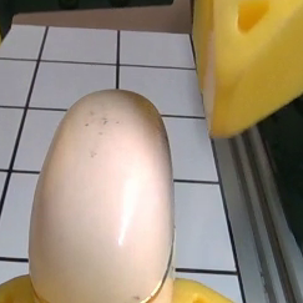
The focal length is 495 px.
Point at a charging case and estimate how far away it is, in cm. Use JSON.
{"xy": [105, 205], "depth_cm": 6.9}
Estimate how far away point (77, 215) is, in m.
0.069
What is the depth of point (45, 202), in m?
0.073
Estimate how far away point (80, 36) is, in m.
0.677
